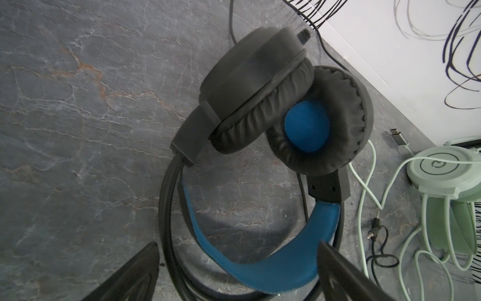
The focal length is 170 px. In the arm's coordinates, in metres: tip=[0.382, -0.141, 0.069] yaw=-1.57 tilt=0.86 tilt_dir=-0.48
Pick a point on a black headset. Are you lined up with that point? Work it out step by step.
Black headset: pixel (264, 90)
Spot straight below the gripper: (201, 233)
Gap right in the picture: about 0.008 m
Gap up in the picture: about 0.085 m
Picture right, in the arm's axes = (cos(yaw), sin(yaw)) = (cos(-1.57), sin(-1.57)) = (0.001, -1.000)
Picture up, in the arm's axes = (-sin(yaw), cos(yaw)) = (1.000, 0.001)
Move = gap right * picture right + gap up * picture up = 0.008 * (0.001, -1.000) + 0.085 * (1.000, 0.001) = (0.085, -0.008) m
Target = tip + move = (0.382, -0.141) + (0.085, -0.008) = (0.467, -0.149) m
Length of the move = sqrt(0.085^2 + (-0.008)^2) = 0.085 m
Lined up (within 0.02 m)? 0.085 >= 0.02, so no
